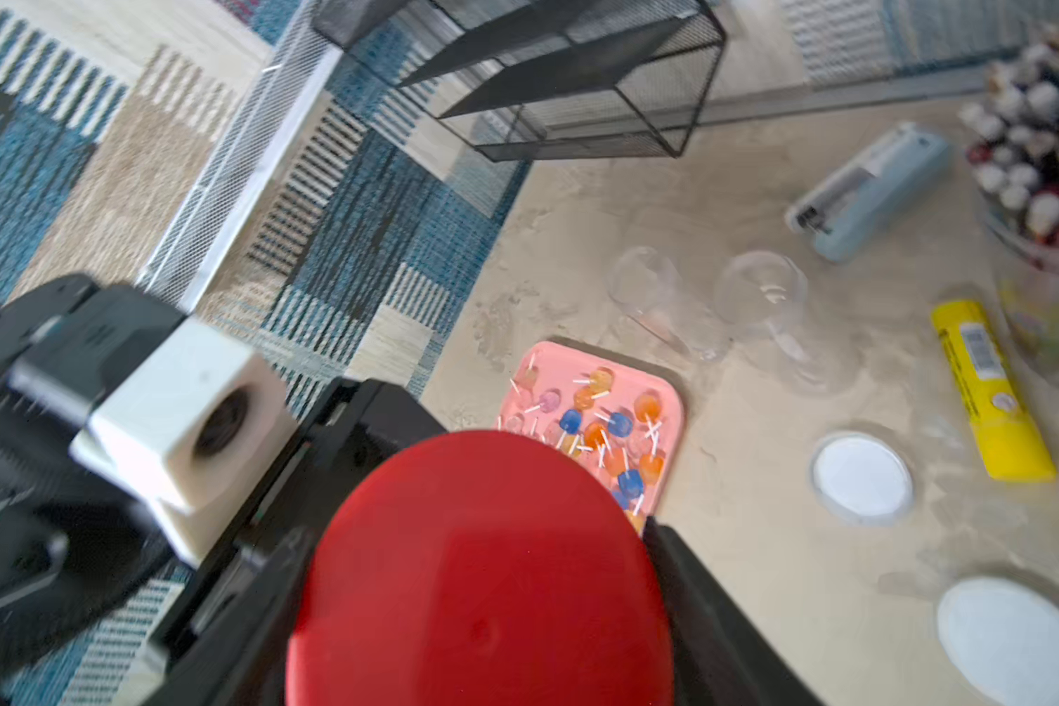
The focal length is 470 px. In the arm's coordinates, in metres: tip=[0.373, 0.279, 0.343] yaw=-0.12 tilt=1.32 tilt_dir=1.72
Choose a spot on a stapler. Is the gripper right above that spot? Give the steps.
Stapler: at (898, 166)
Going straight down, the gripper lands at: (483, 562)
Offset right in the image ≈ 0.148 m
Offset up in the image ≈ 0.278 m
Image right, in the arm's axes = (cos(yaw), sin(yaw)) = (cos(-0.12), sin(-0.12)) = (0.993, -0.120)
Image up, in the arm's axes = (-sin(yaw), cos(yaw)) = (0.120, 0.993)
Move = offset right · image right + offset up · image up = 0.148 · (0.993, -0.120) + 0.278 · (0.120, 0.993) = (0.180, 0.258) m
New position = tip + move = (0.373, 0.279) + (0.180, 0.258) = (0.553, 0.537) m
Distance to move = √(0.180² + 0.258²) = 0.315 m
Lined up (within 0.02 m)? 0.315 ≥ 0.02, so no
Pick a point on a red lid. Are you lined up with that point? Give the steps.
Red lid: at (481, 602)
Going straight down, the gripper lands at: (483, 562)
Offset right in the image ≈ 0.012 m
Offset up in the image ≈ -0.010 m
Image right, in the arm's axes = (cos(yaw), sin(yaw)) = (cos(-0.12), sin(-0.12)) = (0.993, -0.120)
Image up, in the arm's axes = (-sin(yaw), cos(yaw)) = (0.120, 0.993)
Move = offset right · image right + offset up · image up = 0.012 · (0.993, -0.120) + (-0.010) · (0.120, 0.993) = (0.011, -0.011) m
New position = tip + move = (0.373, 0.279) + (0.011, -0.011) = (0.384, 0.268) m
Distance to move = √(0.011² + (-0.011)²) = 0.016 m
Lined up (within 0.02 m)? 0.016 < 0.02, so yes
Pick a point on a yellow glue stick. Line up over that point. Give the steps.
Yellow glue stick: at (1010, 444)
Going straight down, the gripper lands at: (483, 562)
Offset right in the image ≈ 0.104 m
Offset up in the image ≈ 0.093 m
Image right, in the arm's axes = (cos(yaw), sin(yaw)) = (cos(-0.12), sin(-0.12)) = (0.993, -0.120)
Image up, in the arm's axes = (-sin(yaw), cos(yaw)) = (0.120, 0.993)
Move = offset right · image right + offset up · image up = 0.104 · (0.993, -0.120) + 0.093 · (0.120, 0.993) = (0.114, 0.080) m
New position = tip + move = (0.373, 0.279) + (0.114, 0.080) = (0.487, 0.359) m
Distance to move = √(0.114² + 0.080²) = 0.139 m
Lined up before moving (within 0.02 m)? 0.139 ≥ 0.02, so no
